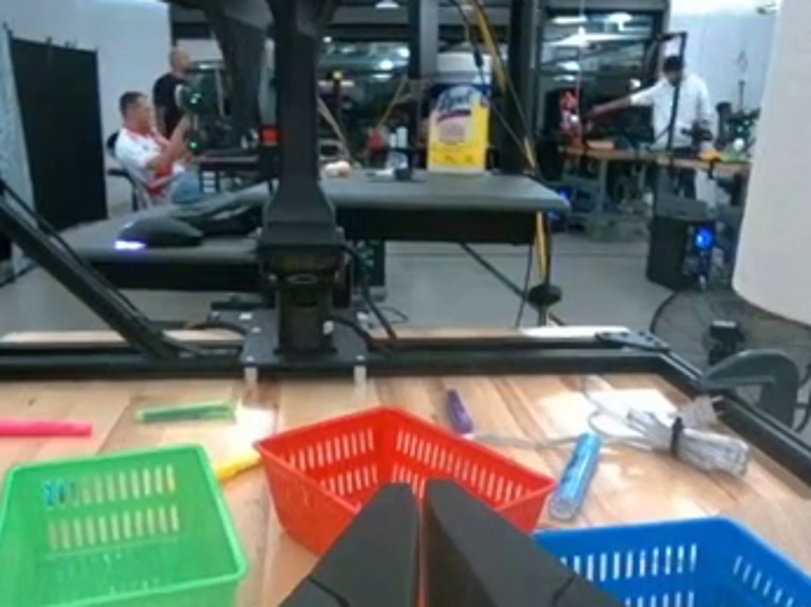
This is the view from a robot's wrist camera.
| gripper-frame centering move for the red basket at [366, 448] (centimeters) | right by 0.3 / down by 16.8 |
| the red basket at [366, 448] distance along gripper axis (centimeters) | 37.4 |
